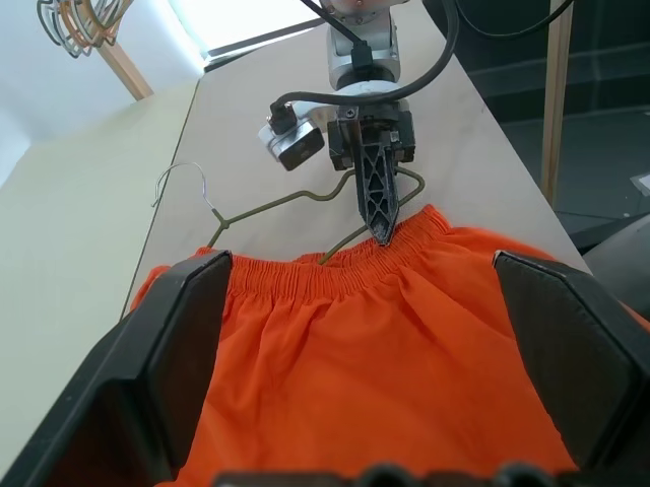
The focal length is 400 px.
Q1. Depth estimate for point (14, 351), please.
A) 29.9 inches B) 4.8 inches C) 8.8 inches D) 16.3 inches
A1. D

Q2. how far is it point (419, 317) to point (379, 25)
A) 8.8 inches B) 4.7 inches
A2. A

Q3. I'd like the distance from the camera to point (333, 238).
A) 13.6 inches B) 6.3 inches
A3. A

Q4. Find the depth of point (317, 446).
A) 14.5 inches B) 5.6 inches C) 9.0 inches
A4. C

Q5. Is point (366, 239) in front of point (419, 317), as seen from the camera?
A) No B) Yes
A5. A

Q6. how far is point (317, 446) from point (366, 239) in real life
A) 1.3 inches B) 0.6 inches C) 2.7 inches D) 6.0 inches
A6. D

